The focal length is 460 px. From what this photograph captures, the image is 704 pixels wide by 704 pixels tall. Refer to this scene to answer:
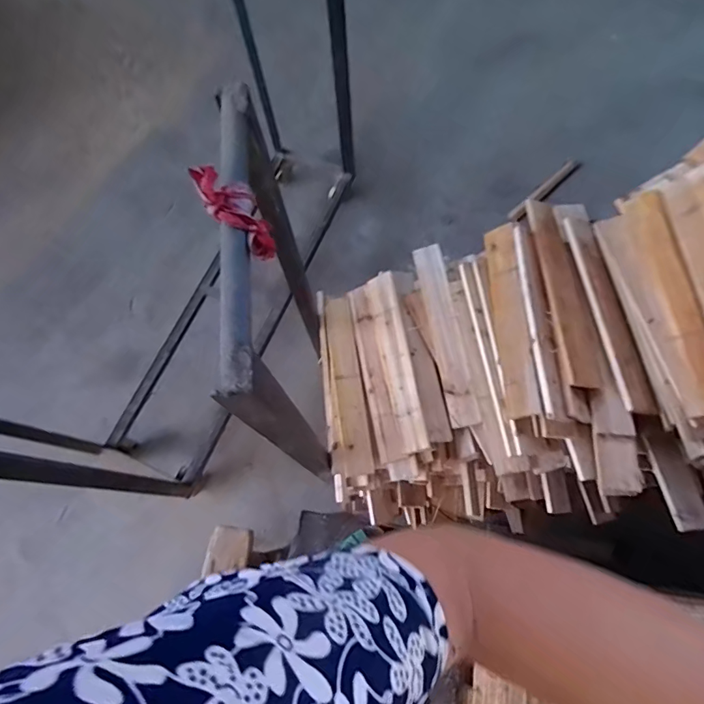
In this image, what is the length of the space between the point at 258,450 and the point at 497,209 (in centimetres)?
162.6

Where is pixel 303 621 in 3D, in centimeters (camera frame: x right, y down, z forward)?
(-2.0, 10.9, 18.7)

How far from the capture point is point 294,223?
8.156 ft

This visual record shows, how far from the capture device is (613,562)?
5.385 ft

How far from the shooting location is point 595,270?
1.068 meters

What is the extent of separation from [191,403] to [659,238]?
1.776 m

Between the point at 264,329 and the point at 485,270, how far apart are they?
1.136 meters

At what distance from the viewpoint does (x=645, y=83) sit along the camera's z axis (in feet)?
7.117

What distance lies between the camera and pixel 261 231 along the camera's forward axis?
54.7cm

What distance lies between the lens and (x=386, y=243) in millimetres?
2351

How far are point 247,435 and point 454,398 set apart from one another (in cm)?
112.9

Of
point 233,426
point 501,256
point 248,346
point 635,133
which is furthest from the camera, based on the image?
point 635,133

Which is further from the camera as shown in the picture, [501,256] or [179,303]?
[179,303]

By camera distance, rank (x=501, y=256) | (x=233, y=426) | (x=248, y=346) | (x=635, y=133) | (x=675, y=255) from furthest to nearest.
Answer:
(x=635, y=133)
(x=233, y=426)
(x=501, y=256)
(x=675, y=255)
(x=248, y=346)

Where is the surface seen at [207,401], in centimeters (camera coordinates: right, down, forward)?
(-63.9, 22.1, 204.5)

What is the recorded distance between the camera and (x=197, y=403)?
2.036m

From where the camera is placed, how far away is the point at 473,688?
3.589ft

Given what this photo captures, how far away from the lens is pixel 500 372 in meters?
1.044

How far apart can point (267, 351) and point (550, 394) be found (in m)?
1.383

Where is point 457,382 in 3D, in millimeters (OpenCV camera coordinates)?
(253, 73, 1111)

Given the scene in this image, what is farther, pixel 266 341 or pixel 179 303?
pixel 179 303

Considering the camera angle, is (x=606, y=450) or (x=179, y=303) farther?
(x=179, y=303)

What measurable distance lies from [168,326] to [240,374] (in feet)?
6.462
